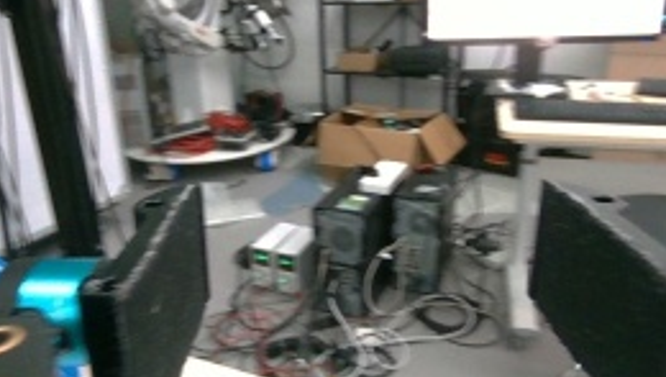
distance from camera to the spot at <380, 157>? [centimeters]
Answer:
268.0 cm
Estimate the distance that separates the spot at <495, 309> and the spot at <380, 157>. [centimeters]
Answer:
108.6 cm
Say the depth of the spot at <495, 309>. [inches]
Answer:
69.9 in
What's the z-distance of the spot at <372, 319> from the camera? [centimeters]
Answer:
173.0 cm
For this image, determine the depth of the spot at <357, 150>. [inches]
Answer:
107.2 in
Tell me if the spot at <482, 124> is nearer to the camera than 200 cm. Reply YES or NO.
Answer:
NO
